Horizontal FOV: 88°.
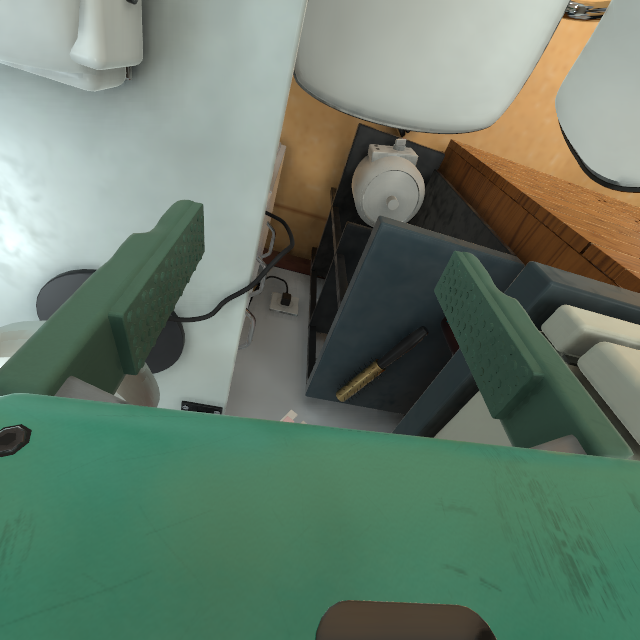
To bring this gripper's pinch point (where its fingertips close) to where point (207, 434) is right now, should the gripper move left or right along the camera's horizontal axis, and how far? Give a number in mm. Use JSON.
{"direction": "left", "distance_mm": 19}

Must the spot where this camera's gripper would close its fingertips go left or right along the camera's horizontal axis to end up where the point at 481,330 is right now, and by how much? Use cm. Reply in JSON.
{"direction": "right", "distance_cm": 5.2}

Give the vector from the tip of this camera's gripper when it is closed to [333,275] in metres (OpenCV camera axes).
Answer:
(0.027, -0.073, 0.625)

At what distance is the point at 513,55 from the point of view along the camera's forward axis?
0.470 metres

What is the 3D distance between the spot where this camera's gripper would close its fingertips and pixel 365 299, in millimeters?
409

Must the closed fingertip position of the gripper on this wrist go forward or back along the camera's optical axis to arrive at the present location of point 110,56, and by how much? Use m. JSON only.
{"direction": "forward", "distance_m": 0.068}

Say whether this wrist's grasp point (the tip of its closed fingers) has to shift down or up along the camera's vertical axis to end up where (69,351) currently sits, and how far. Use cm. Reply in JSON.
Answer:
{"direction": "down", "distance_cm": 3.6}

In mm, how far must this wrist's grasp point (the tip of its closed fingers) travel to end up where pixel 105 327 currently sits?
91

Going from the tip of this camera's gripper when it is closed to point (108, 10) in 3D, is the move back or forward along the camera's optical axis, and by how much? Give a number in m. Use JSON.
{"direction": "forward", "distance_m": 0.056}

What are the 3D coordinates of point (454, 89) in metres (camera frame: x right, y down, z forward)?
(0.201, -0.344, 0.495)

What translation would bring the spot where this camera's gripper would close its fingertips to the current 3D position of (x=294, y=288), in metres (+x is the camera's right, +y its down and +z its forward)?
(-0.086, -0.072, 0.930)

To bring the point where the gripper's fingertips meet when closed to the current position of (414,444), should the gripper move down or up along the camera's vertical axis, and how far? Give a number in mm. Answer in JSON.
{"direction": "down", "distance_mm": 49}

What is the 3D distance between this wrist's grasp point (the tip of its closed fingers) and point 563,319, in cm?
17.4

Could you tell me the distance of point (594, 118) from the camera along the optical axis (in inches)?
15.44

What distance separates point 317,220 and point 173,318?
848 millimetres

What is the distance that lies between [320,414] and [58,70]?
26.22 inches

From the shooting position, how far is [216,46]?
10.02 inches

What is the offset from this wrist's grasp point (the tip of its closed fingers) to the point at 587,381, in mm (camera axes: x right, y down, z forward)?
(158, 67, 58)

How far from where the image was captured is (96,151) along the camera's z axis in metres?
0.302
